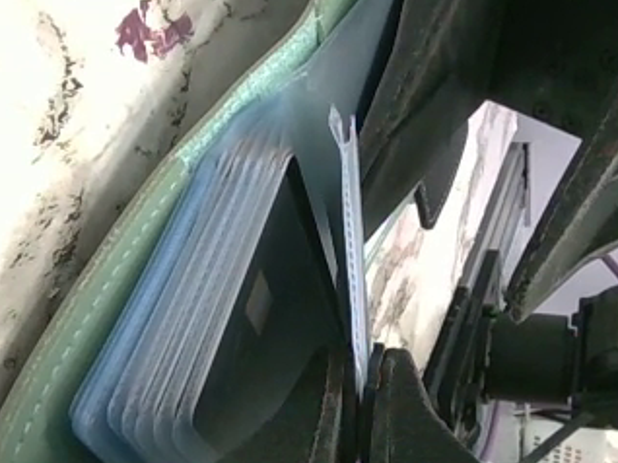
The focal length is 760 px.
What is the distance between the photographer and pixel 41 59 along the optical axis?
118mm

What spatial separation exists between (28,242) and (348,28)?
90 millimetres

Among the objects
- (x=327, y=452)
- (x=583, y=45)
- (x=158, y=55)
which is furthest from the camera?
(x=583, y=45)

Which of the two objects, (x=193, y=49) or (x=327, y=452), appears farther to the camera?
(x=193, y=49)

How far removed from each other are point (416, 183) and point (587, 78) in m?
0.060

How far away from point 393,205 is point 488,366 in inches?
12.78

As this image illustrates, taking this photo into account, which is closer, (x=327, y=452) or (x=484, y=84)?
(x=327, y=452)

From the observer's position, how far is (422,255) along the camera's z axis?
14.45 inches

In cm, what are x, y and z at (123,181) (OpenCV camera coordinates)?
(-3.2, -0.9, 13.8)

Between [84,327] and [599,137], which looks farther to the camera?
[599,137]

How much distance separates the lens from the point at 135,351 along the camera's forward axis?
11.8 cm

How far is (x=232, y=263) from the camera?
0.416 ft

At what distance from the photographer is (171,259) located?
0.128 metres

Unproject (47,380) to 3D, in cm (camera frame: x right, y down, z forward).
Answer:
(-3.7, 2.1, 11.2)

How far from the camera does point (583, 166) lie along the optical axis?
15.8 cm

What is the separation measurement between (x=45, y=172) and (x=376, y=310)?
188 millimetres

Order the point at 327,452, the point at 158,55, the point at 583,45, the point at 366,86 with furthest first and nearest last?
the point at 583,45, the point at 366,86, the point at 158,55, the point at 327,452

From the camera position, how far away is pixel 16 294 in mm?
115

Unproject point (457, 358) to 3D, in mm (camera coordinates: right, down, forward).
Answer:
(90, 77, 452)

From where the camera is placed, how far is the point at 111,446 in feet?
0.378

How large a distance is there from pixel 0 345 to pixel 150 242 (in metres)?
0.028

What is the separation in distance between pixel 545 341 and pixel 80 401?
0.415 metres

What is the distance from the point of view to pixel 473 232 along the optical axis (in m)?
0.507
